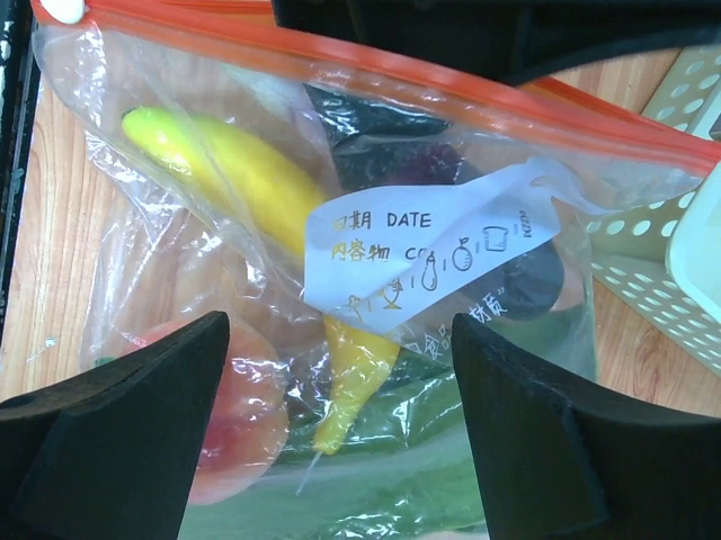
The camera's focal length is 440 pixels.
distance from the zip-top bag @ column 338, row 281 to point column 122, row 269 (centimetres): 12.3
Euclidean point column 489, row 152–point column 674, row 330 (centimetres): 19.9
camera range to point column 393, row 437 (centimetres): 18.7
